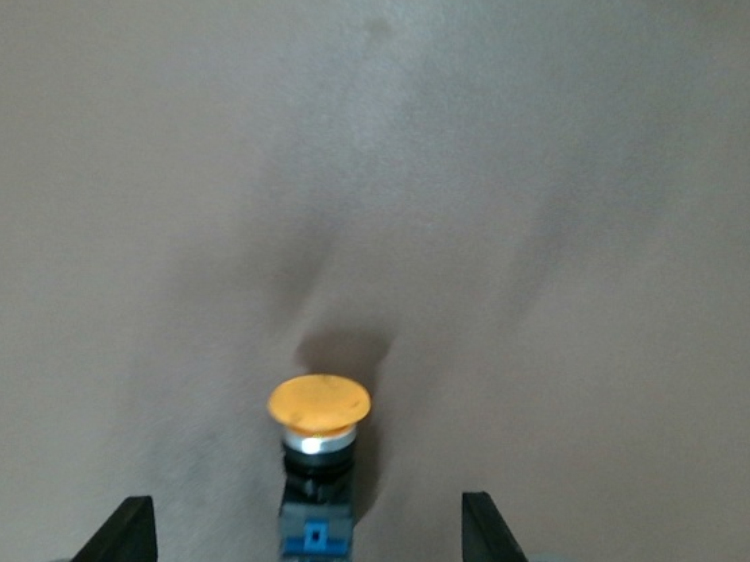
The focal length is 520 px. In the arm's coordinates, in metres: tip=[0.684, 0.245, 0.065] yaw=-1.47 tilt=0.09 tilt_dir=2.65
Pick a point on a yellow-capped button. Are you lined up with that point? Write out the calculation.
Yellow-capped button: pixel (316, 460)
Spot straight below the gripper: (317, 455)
Gap right in the picture ≈ -0.001 m
Gap up in the picture ≈ -0.003 m
Picture right, in the arm's axes = (cos(yaw), sin(yaw)) = (cos(-1.47), sin(-1.47)) = (0.101, -0.995)
Picture up, in the arm's axes = (-sin(yaw), cos(yaw)) = (0.995, 0.101)
Move = gap right × picture right + gap up × picture up = -0.001 × (0.101, -0.995) + (-0.003) × (0.995, 0.101) = (-0.003, 0.001) m
Goal = tip + move = (0.684, 0.245) + (-0.003, 0.001) = (0.681, 0.246) m
Distance to move = √((-0.003)² + 0.001²) = 0.003 m
Lined up (within 0.02 m)? 0.003 < 0.02, so yes
